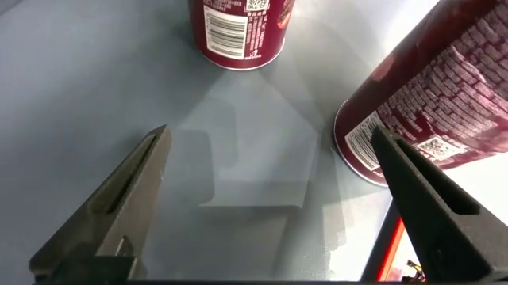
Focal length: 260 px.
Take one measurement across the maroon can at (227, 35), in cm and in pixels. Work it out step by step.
Real size ≈ 5.9 cm
Edges: (194, 35), (284, 35)
Apparent size = 284 - 194 = 90 px
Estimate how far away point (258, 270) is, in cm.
13.4
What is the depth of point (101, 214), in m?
0.08
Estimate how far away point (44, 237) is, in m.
0.13
